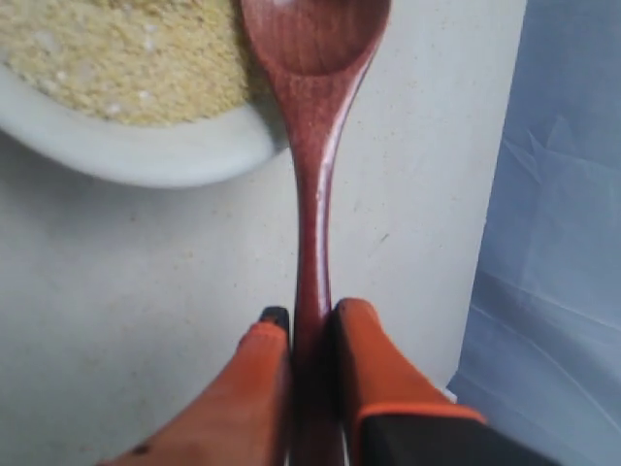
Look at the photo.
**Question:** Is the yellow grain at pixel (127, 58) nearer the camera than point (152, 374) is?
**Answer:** yes

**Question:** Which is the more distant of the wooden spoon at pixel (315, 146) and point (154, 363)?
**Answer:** point (154, 363)

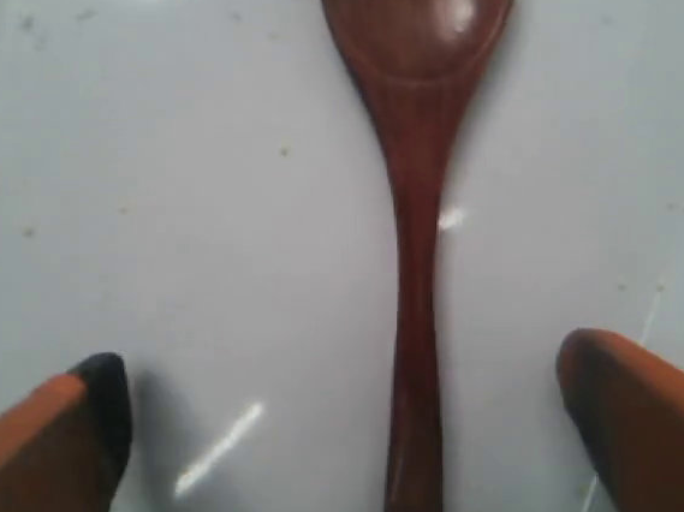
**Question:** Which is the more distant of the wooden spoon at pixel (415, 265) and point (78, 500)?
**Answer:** wooden spoon at pixel (415, 265)

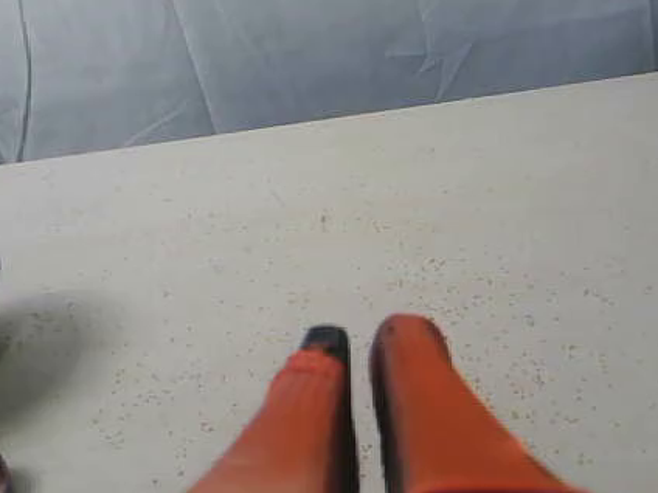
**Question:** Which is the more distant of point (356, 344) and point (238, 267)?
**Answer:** point (238, 267)

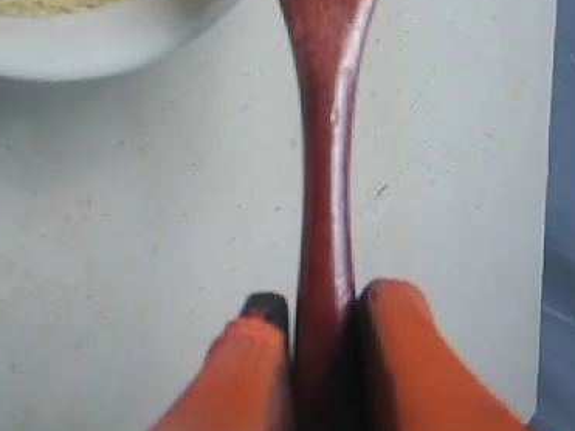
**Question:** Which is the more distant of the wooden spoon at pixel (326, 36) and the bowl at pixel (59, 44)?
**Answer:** bowl

